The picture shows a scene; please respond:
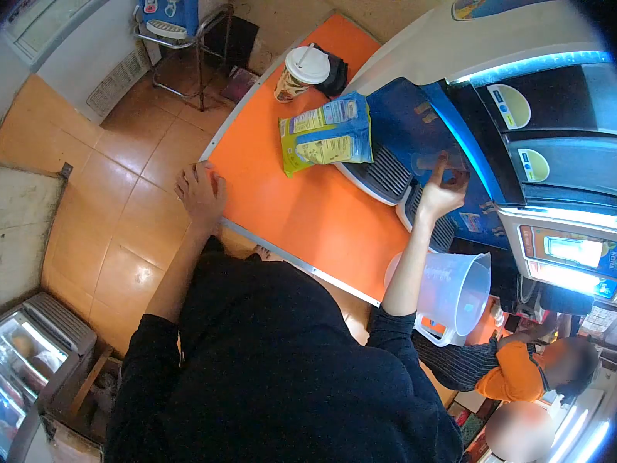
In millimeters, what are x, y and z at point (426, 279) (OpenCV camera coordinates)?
(296, 116, 535)

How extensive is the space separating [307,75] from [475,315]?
2.352ft

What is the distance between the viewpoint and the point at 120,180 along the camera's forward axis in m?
0.99

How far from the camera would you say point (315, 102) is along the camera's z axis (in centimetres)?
54.0

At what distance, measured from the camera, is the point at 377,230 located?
25.35 inches

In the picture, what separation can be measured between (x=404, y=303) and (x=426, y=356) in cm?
89.3

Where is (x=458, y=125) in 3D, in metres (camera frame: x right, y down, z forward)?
(0.200, -0.140, 0.244)

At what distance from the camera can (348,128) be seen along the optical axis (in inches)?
16.22

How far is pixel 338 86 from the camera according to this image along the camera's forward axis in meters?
0.56

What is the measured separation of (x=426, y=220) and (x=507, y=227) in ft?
0.58

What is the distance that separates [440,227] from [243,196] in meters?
0.57

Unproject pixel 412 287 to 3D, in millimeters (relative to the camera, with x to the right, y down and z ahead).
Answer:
(191, 100, 397)

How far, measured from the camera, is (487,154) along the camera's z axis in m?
0.25

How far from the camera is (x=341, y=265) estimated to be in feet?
2.01

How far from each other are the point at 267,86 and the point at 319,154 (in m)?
0.24

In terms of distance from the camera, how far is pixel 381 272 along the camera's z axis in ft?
2.17

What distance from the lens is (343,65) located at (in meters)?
0.56

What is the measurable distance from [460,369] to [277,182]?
1185 mm
